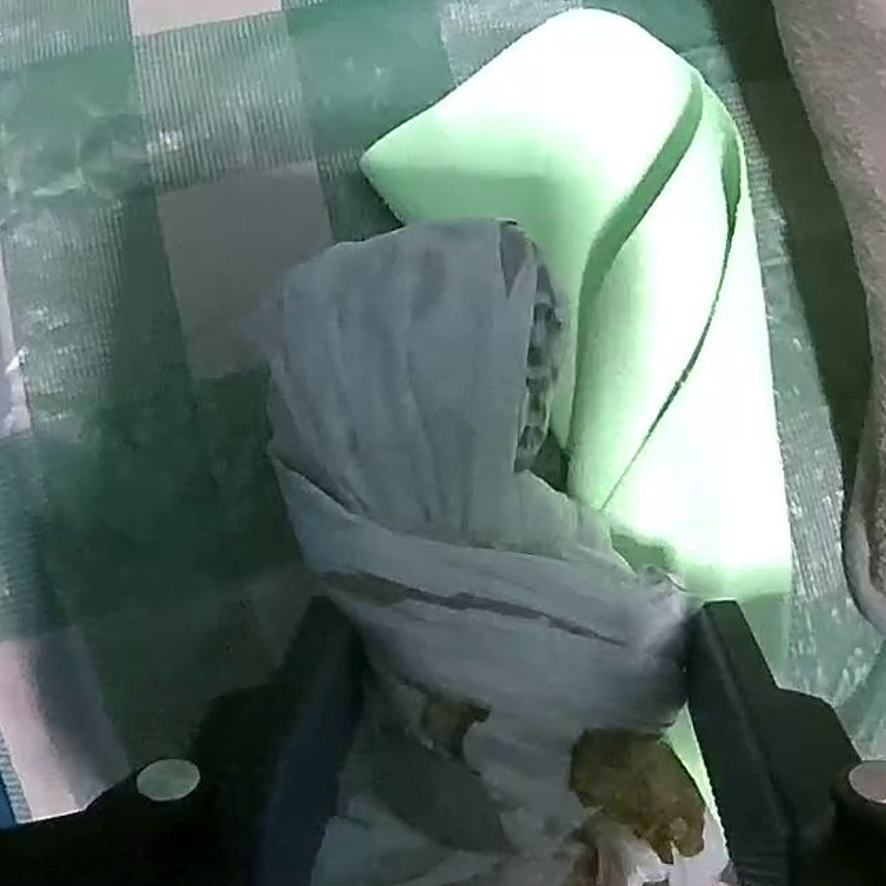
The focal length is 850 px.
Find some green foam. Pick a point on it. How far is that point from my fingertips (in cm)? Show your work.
Where the fingertips would meet: pixel (518, 619), depth ≈ 13.1 cm
Green foam: pixel (663, 297), depth ≈ 14.5 cm
Forward = object depth - fingertip depth = 14.5 - 13.1 = 1.4 cm
Right of the fingertips ≈ 2.5 cm
Down from the fingertips ≈ -5.2 cm
Straight-line distance = √(forward² + right² + down²) = √(1.4² + 2.5² + (-5.2)²) = 5.9 cm
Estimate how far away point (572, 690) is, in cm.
10.5
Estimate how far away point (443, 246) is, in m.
0.108
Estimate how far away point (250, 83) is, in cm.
14.4
